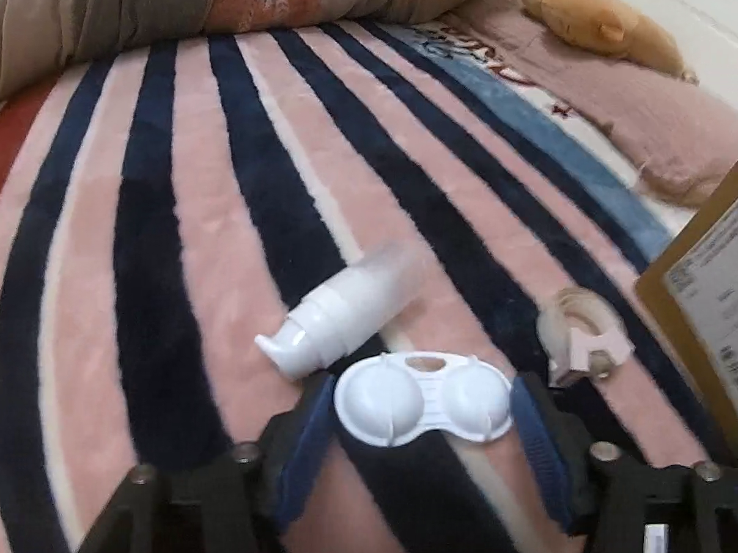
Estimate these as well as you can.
Loading items starting from the right side of the image, is the white pump bottle at [343, 312] loaded before or after the tape dispenser?
after
To tow the orange plush toy over to the white pump bottle at [343, 312], which way should the robot drag it, left or right?
left
If the only one of the tape dispenser and the orange plush toy left unmoved is the one nearest the lens, is the orange plush toy left unmoved?
no
If the robot grabbed at the view's centre and missed the orange plush toy, which way should the next attempt move, right or left?
right
Leaving out the nearer of the orange plush toy and the white pump bottle at [343, 312] to the camera, is the white pump bottle at [343, 312] the one left?
no
When adding a border on one side to centre the pink pillow at [658, 118], which side gets the border, left or right?
right
